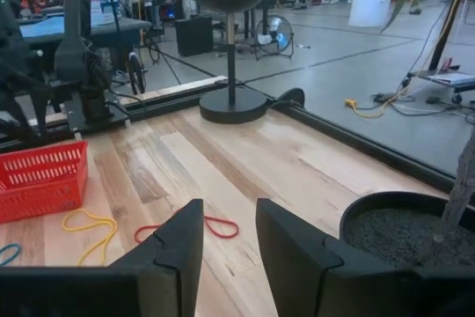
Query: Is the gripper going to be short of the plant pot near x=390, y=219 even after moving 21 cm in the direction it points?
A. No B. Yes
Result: A
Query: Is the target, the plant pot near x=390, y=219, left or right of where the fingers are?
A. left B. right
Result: B
